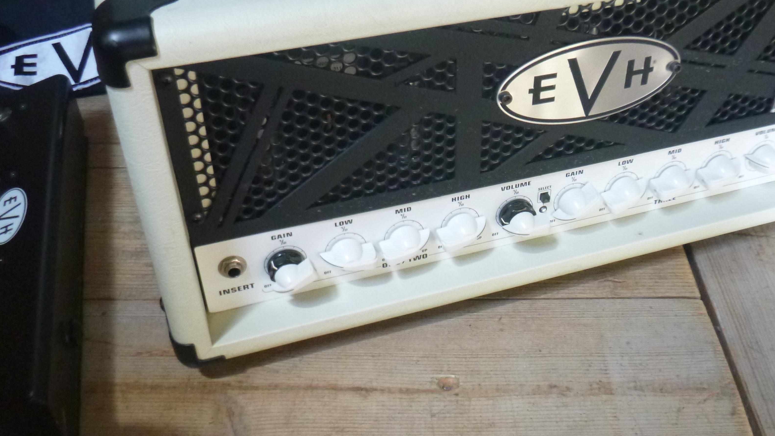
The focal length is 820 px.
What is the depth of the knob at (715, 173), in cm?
59.0
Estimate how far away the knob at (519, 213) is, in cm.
54.1
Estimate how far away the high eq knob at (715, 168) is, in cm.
59.0
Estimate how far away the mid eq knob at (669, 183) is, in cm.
57.7
